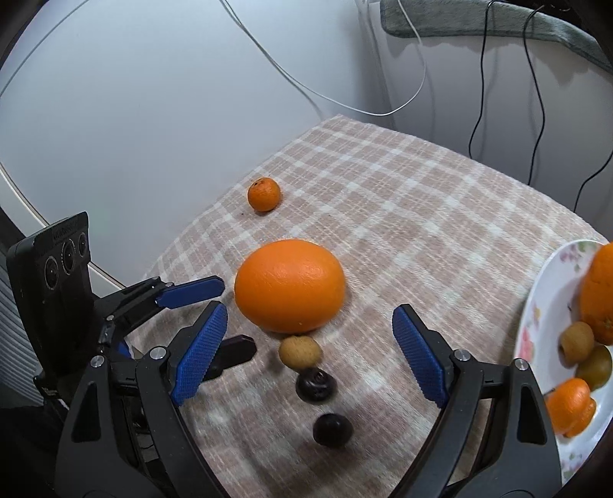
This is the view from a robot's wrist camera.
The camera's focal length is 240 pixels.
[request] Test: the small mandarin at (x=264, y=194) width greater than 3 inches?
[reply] No
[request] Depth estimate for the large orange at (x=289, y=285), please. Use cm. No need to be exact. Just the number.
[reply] 14
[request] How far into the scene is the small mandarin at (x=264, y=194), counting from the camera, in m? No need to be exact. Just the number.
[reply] 0.25
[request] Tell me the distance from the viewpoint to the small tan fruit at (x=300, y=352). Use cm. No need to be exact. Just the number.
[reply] 14
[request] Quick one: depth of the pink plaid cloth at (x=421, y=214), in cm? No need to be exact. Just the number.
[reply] 19
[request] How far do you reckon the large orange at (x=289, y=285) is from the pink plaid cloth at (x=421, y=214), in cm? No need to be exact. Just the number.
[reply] 13
